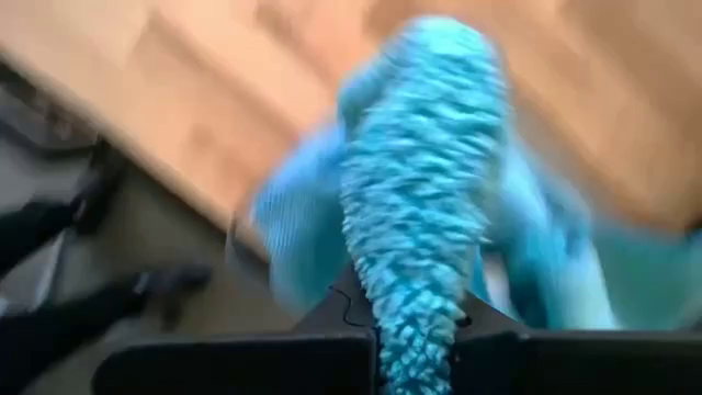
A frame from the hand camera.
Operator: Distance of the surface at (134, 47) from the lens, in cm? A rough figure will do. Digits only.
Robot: 26
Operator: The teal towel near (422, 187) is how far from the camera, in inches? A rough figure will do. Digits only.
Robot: 3
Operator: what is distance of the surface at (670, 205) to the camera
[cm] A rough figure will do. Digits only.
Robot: 29
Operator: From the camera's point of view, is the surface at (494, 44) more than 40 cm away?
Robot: no
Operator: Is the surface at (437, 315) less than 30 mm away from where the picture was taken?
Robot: no
